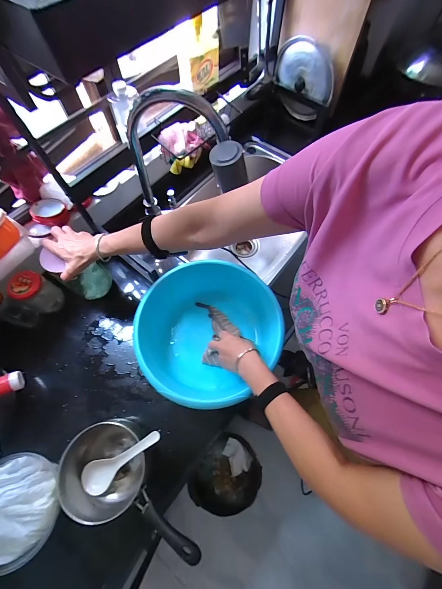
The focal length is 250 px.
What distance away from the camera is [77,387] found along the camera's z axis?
1.960 ft

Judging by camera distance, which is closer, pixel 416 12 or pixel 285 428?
pixel 285 428

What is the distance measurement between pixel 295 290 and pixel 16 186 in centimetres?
68.1

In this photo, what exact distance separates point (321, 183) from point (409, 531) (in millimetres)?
332

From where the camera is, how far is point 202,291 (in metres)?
0.662

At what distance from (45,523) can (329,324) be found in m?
0.571

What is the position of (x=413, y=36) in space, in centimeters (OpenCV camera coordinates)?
(70.2, -94.0, 92.5)

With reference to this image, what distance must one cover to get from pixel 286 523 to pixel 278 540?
0.066 metres

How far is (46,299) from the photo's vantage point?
610 mm

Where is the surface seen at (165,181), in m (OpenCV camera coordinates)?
(-0.172, -0.346, 0.779)

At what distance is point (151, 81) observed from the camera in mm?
665

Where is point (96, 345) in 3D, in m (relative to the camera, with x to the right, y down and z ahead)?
(-0.310, 0.127, 0.635)

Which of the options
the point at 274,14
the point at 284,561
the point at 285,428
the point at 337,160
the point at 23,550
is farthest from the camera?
the point at 284,561

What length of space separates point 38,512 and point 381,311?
1.990 feet

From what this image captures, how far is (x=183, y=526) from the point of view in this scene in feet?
3.242

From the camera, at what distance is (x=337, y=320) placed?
30.0cm

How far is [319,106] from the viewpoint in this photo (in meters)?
0.833

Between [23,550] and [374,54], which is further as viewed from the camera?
[374,54]

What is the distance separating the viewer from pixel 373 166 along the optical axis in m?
0.221

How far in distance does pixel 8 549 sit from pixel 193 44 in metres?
1.120

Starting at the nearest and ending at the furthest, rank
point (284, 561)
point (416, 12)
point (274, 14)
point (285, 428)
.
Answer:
point (285, 428) → point (274, 14) → point (416, 12) → point (284, 561)

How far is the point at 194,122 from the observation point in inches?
27.73

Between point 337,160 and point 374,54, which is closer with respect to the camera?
point 337,160
